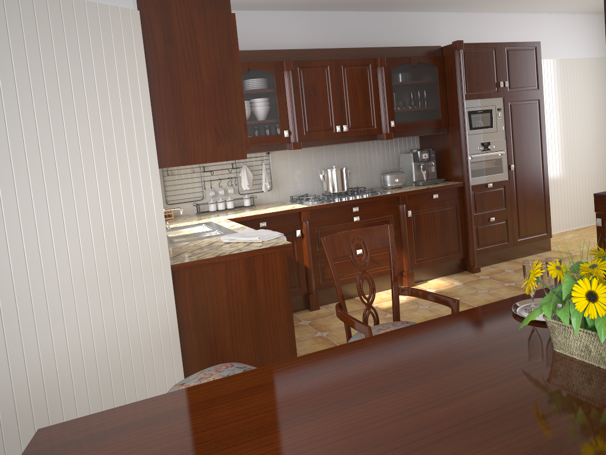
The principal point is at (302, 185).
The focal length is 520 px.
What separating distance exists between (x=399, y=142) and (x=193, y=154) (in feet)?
9.80

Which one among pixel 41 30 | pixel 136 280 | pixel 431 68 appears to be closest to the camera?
pixel 41 30

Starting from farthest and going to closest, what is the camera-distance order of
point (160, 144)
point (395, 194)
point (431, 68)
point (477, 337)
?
point (431, 68) > point (395, 194) > point (160, 144) > point (477, 337)

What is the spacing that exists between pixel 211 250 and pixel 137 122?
762 mm

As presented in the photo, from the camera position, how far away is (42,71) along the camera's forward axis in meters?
1.89

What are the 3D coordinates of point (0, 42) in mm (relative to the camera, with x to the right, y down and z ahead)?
(-1022, -483, 1765)

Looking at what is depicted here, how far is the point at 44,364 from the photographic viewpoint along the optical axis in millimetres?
1851

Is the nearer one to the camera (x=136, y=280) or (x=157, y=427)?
(x=157, y=427)

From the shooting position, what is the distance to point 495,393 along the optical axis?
1091 millimetres

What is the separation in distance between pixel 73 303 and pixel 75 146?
586mm

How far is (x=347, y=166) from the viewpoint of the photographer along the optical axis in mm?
4834

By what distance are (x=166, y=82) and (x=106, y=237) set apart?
0.76 meters

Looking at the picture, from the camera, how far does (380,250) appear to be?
14.2ft

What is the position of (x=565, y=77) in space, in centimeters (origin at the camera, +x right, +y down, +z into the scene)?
(297, -122, 592)

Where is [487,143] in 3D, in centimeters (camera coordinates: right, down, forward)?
(168, -39, 476)

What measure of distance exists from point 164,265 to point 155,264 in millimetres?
46

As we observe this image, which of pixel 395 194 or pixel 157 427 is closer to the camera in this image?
pixel 157 427

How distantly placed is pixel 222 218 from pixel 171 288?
1.49 metres

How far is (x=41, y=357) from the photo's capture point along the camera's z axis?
72.6 inches

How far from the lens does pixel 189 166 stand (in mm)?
4242

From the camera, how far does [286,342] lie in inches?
104

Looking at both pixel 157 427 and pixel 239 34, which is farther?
pixel 239 34

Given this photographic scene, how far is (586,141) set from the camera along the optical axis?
6.09 meters
